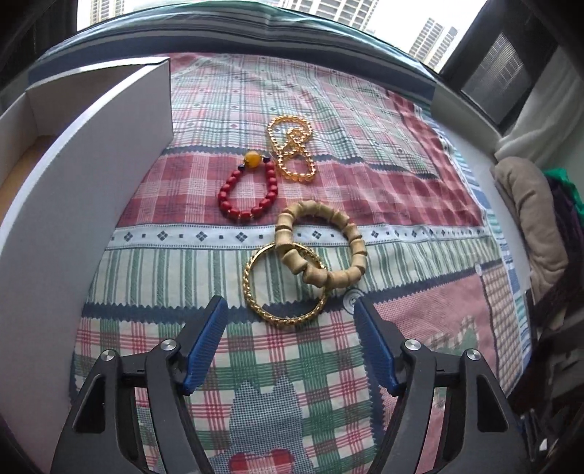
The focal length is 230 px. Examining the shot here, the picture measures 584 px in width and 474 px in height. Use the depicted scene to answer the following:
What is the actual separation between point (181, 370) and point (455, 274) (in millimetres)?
298

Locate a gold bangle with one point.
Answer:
[288, 322]

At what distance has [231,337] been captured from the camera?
0.14 m

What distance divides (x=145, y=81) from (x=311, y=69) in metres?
0.38

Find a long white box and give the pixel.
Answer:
(91, 164)

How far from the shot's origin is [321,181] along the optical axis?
0.23m

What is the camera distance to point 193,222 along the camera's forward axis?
0.17 metres

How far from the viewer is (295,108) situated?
291 mm

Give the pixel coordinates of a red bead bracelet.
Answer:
(226,197)

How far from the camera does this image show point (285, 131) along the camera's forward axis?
0.26 metres

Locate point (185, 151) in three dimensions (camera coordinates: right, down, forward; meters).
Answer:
(-0.108, -0.093, 0.202)

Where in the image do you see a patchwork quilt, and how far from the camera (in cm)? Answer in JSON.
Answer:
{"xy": [419, 204], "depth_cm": 26.4}

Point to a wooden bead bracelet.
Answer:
[355, 248]

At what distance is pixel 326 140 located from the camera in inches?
10.62

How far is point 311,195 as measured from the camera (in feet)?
0.71

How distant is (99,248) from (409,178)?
364mm

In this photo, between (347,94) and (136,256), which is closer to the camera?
(136,256)

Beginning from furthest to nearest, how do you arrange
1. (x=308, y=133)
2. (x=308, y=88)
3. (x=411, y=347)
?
(x=308, y=88)
(x=308, y=133)
(x=411, y=347)

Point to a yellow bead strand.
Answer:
[292,153]

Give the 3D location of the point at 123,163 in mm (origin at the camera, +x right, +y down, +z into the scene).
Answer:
(-133, -62, 136)

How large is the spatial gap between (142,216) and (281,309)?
13.8 centimetres

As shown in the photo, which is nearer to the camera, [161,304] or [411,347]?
[411,347]

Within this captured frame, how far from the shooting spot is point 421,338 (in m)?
0.17
